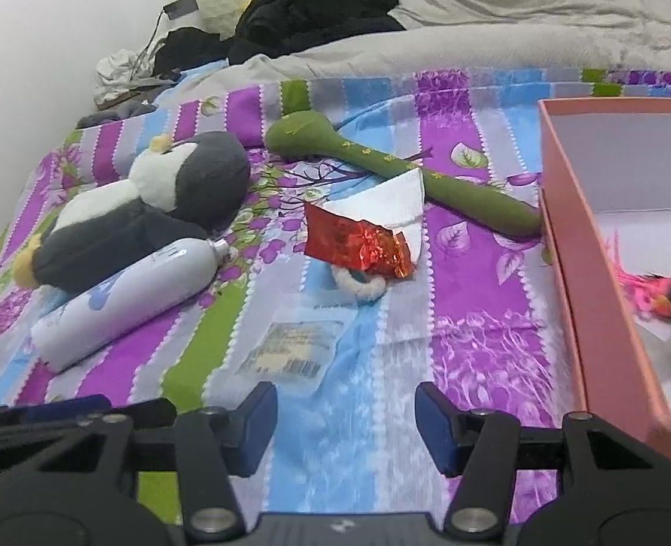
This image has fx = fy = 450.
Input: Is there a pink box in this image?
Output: Yes.
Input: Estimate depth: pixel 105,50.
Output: The z-distance from the camera to pixel 105,50 is 1.649 m.
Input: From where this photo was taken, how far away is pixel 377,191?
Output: Looking through the camera, pixel 377,191 is about 0.460 m away.
